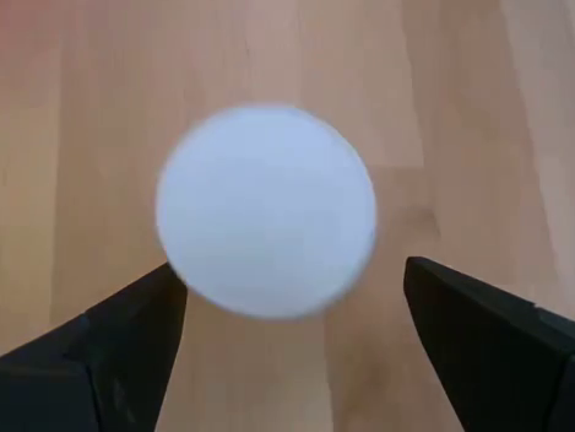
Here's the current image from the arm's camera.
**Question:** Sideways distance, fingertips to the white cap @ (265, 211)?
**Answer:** Something like 10 millimeters to the left.

